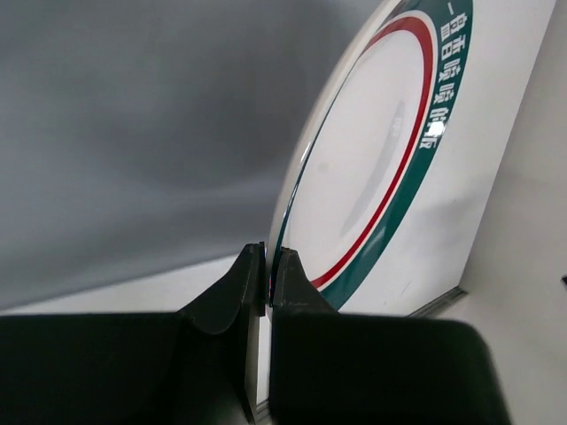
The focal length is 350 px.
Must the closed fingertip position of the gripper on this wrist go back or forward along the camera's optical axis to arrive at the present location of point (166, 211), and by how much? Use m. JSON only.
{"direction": "forward", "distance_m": 0.098}

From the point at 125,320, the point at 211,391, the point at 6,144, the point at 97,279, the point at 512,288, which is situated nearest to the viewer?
the point at 125,320

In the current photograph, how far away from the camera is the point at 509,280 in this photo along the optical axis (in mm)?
722

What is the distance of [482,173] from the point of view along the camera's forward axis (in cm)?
59.8

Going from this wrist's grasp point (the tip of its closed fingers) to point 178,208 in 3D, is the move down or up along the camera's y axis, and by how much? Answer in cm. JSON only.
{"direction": "up", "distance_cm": 2.2}

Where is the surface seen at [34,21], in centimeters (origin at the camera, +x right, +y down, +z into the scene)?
(-12.1, -9.4, 16.7)

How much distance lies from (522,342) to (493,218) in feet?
0.875

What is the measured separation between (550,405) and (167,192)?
34.22 inches

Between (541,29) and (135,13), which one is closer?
(135,13)

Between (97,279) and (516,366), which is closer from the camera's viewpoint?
(97,279)

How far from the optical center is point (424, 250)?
0.563 m

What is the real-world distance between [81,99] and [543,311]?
32.94 inches

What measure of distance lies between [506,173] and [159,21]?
717 mm

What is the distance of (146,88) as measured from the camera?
0.210 meters

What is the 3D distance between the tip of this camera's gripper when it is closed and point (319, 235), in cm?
4.6

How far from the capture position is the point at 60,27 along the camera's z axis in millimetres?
174

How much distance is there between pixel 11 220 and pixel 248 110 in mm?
163

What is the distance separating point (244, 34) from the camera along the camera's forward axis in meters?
0.236

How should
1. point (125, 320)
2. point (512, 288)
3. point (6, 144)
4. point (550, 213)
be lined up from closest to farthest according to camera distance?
point (125, 320), point (6, 144), point (550, 213), point (512, 288)

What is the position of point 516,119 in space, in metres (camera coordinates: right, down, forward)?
(0.451, -0.185, 0.666)

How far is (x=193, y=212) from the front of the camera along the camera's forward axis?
0.262 m

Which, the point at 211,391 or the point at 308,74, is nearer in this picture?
the point at 211,391

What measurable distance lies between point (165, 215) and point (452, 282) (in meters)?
0.651

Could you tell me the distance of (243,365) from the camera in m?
0.076

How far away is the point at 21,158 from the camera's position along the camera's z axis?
0.183 meters

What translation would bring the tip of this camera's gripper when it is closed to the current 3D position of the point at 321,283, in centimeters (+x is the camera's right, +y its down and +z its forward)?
(2.8, 2.3, 5.6)

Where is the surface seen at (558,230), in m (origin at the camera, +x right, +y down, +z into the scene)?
(0.514, 0.028, 0.643)
